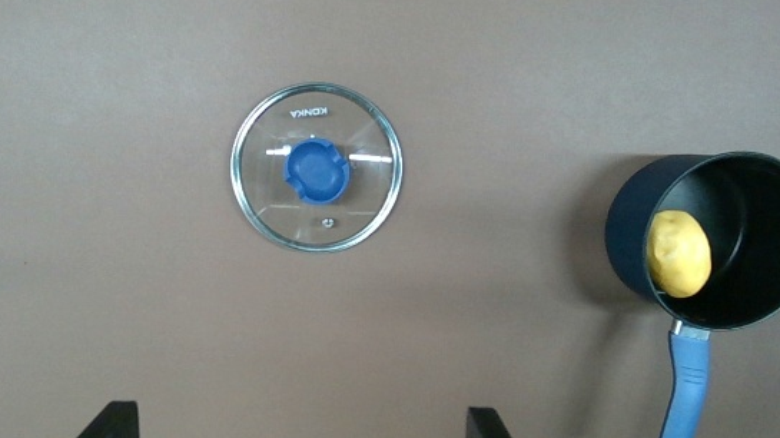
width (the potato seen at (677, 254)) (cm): 6
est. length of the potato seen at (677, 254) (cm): 9
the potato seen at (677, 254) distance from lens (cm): 53
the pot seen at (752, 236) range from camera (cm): 58
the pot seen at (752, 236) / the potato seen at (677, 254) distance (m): 0.11
